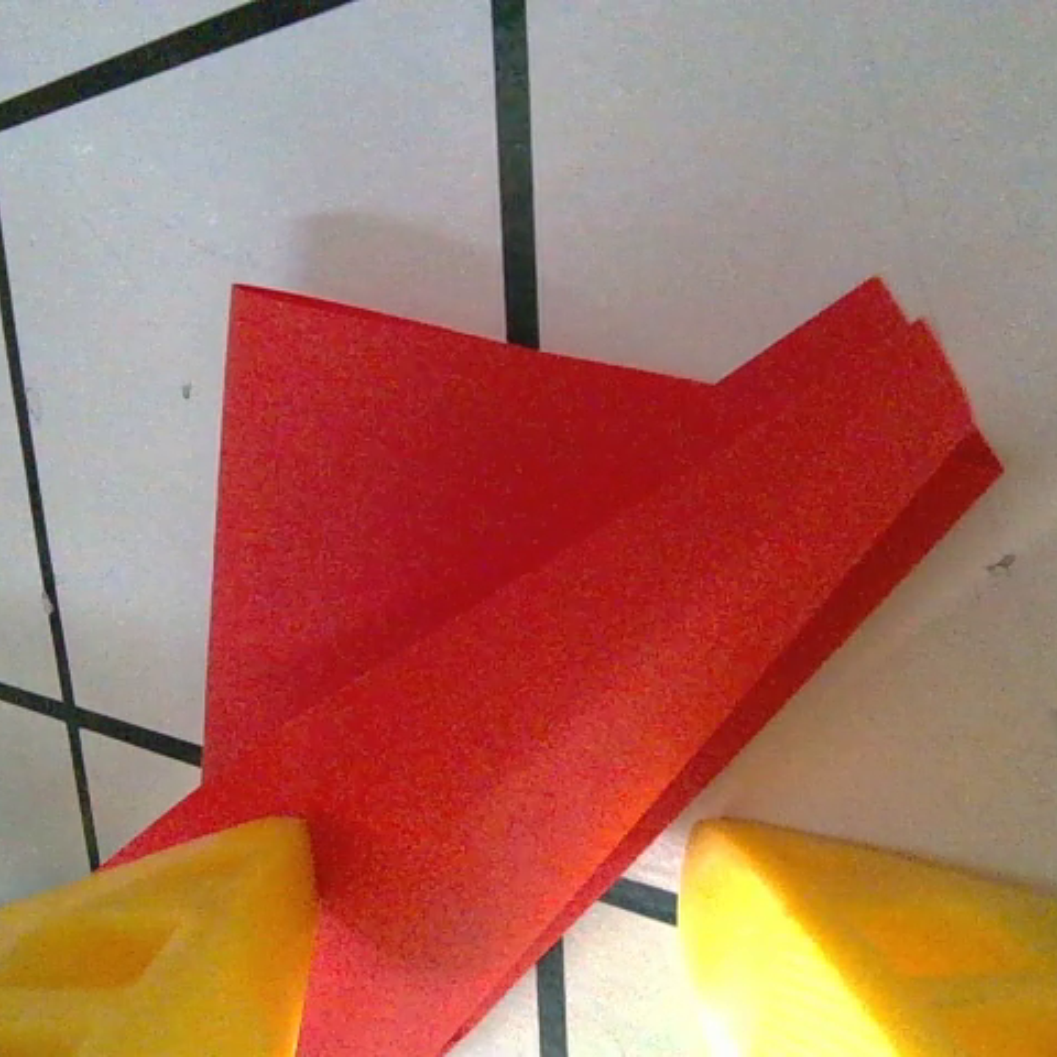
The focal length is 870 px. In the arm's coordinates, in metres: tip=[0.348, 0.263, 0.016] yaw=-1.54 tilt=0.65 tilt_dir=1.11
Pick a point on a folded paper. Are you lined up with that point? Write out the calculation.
Folded paper: pixel (553, 639)
Spot straight below the gripper: (505, 858)
Gap right in the picture ~ 0.009 m
Gap up in the picture ~ 0.026 m
Picture right, in the arm's axes = (cos(yaw), sin(yaw)) = (cos(-1.54), sin(-1.54)) = (0.031, -1.000)
Picture up, in the arm's axes = (-sin(yaw), cos(yaw)) = (1.000, 0.031)
Move = gap right * picture right + gap up * picture up = 0.009 * (0.031, -1.000) + 0.026 * (1.000, 0.031) = (0.026, -0.008) m
New position = tip + move = (0.348, 0.263) + (0.026, -0.008) = (0.374, 0.255) m
Length of the move = sqrt(0.026**2 + (-0.008)**2) = 0.027 m
Lined up (within 0.02 m)? 0.027 >= 0.02, so no
